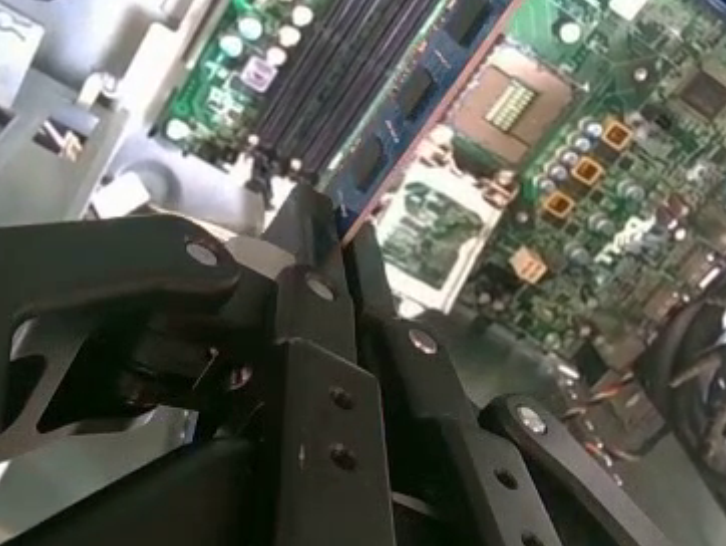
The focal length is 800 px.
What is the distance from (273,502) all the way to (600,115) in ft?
0.980

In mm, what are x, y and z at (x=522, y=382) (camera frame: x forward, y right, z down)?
(377, 73, 51)

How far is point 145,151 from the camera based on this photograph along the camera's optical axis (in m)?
0.334

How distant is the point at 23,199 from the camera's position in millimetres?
228

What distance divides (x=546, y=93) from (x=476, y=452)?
26.1cm

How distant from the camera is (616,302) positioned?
386 millimetres

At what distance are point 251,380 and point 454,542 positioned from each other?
0.032 metres

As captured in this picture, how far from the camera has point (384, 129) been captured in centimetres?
15.6

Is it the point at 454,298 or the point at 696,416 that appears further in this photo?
the point at 454,298

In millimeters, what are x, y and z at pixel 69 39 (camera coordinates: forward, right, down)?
(311, -119, -95)

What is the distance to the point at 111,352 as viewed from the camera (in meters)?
0.102

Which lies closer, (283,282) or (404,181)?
(283,282)

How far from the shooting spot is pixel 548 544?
0.085 m

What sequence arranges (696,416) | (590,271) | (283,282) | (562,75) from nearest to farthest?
1. (283,282)
2. (696,416)
3. (562,75)
4. (590,271)

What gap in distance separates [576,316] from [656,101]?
0.106m

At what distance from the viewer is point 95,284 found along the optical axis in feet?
0.297

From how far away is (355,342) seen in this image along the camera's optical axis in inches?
4.86

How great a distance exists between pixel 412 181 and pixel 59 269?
0.255 metres

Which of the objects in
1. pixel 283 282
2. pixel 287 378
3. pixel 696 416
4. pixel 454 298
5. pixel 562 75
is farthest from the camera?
pixel 454 298

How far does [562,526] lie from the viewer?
0.346 ft

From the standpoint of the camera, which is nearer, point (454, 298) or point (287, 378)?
point (287, 378)

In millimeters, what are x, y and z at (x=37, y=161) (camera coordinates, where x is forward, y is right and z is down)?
(252, -107, -37)

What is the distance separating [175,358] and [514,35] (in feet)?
0.821
